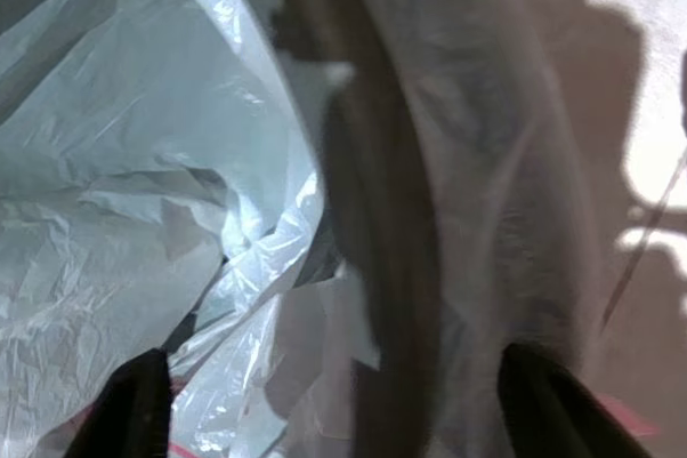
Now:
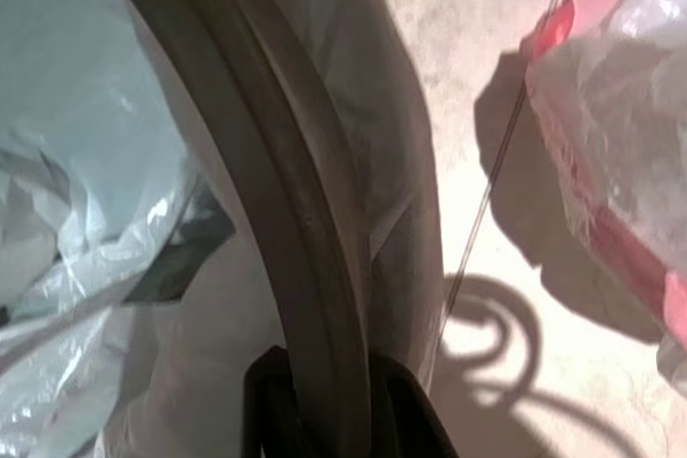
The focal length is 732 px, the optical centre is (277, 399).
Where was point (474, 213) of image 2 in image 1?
[668, 174]
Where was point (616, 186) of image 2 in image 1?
out of view
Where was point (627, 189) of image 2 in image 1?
out of view
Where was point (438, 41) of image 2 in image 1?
out of view
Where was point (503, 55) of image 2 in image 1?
out of view
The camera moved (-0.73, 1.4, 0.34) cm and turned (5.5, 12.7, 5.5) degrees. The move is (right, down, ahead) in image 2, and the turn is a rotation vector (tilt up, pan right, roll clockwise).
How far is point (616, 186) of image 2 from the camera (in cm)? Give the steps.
In image 1: out of view, so can't triangulate
Estimated depth ≈ 19.9 cm
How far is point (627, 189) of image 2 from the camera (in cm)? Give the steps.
In image 1: out of view, so can't triangulate
Estimated depth ≈ 19.5 cm
